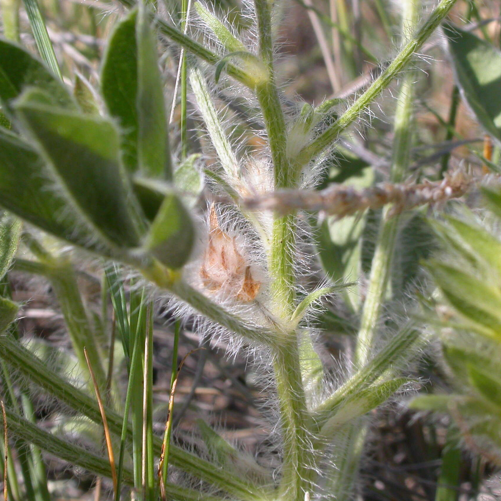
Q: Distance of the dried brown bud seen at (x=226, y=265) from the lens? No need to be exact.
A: 17 cm
